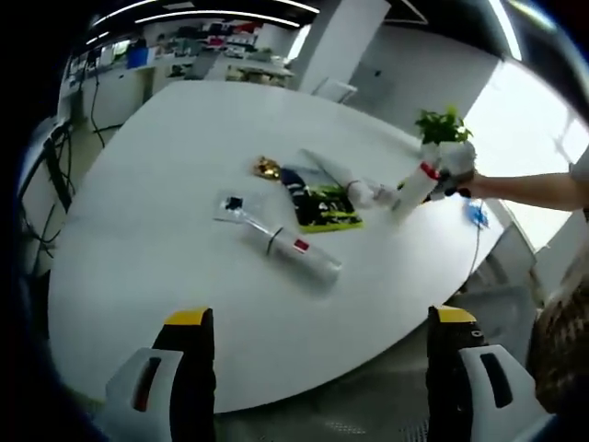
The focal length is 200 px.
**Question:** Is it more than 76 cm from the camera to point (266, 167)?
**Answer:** nope

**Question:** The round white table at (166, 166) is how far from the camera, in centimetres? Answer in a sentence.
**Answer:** It's 24.2 cm away.

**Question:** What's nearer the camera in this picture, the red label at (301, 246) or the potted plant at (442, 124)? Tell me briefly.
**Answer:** Going with the red label.

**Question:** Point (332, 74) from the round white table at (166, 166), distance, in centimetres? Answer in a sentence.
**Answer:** It comes to 282.5 cm.

